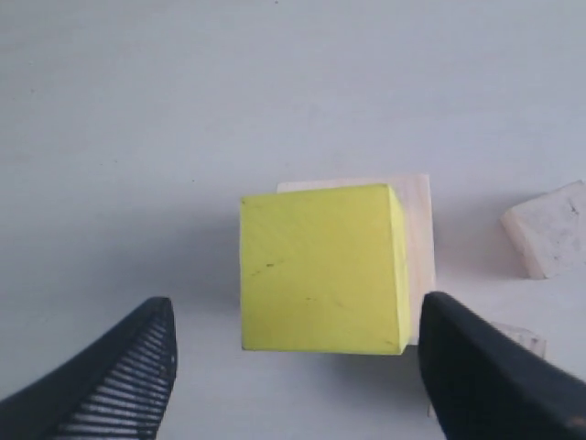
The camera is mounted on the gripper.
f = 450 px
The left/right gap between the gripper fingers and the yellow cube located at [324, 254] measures 11 mm right.
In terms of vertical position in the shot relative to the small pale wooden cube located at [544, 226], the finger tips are further down.
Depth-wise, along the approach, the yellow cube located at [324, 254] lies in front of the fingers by 49 mm.
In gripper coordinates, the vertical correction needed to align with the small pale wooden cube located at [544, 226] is 21 mm down.
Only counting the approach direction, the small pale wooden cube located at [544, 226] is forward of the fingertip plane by 113 mm.
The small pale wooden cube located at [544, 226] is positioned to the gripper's right.
